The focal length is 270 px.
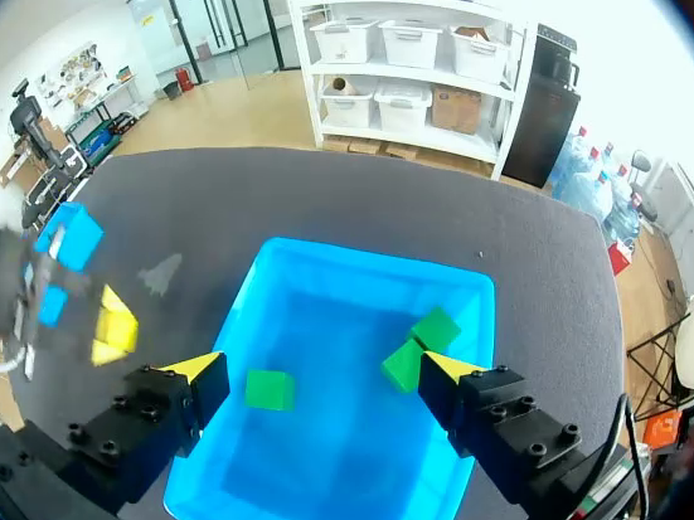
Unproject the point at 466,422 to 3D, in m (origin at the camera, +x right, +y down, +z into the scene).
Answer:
(0.040, 0.052, 0.068)

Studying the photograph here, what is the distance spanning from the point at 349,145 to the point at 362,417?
156.0 cm

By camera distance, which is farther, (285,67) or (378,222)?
(285,67)

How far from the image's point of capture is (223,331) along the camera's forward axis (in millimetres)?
160

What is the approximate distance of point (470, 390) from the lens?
70 millimetres

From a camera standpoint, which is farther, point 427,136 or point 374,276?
point 427,136

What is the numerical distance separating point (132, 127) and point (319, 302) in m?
4.404

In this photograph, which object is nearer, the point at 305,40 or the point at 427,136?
the point at 305,40

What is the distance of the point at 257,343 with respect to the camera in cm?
20.1

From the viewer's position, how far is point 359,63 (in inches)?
42.07

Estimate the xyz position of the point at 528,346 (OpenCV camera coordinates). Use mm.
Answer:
(172, 80, 198)

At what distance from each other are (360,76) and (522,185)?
1.100m

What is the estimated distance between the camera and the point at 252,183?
34.7cm

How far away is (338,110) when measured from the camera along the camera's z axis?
1.332m

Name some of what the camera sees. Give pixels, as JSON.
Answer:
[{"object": "held cube", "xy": [115, 329]}]

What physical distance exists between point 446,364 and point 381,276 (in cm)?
9.8

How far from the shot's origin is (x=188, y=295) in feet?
0.843

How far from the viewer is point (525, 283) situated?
0.232 meters
